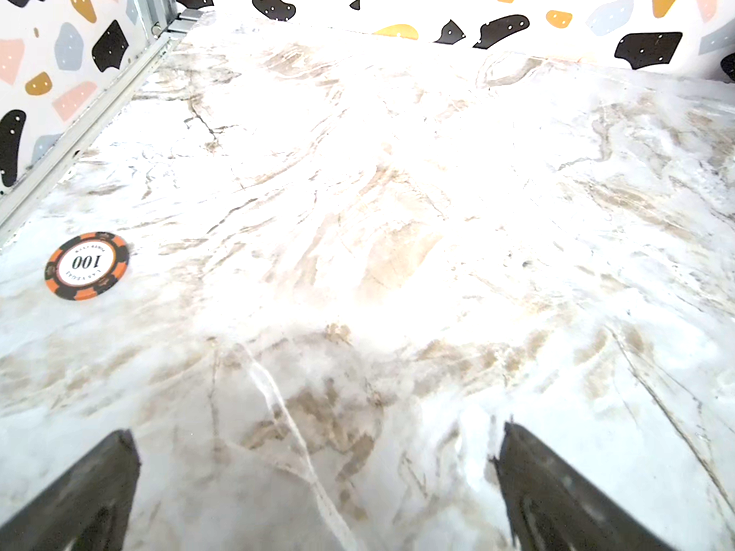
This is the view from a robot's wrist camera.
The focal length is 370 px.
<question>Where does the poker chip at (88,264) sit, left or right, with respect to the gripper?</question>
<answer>left</answer>
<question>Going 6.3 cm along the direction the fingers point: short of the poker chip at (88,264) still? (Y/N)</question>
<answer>Y</answer>
